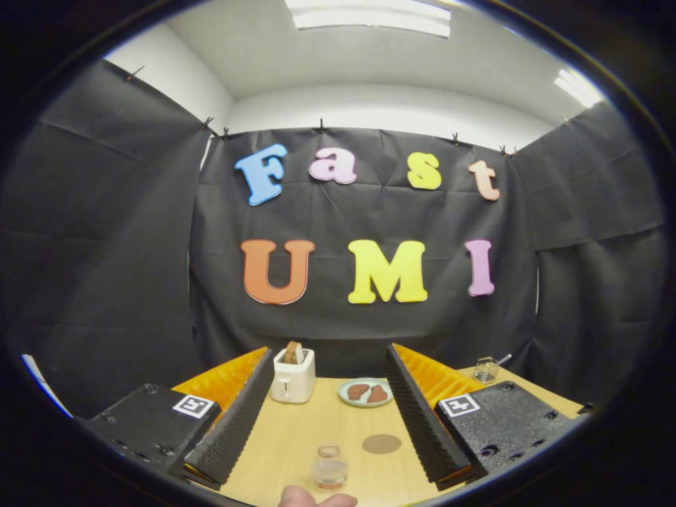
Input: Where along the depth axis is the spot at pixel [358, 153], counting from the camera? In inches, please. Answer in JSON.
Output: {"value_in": 44.1}
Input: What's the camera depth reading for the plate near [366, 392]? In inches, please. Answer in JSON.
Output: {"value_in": 26.2}
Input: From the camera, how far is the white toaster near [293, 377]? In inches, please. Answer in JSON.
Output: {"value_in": 22.9}
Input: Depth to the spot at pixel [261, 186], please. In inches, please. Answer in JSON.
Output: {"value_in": 41.1}
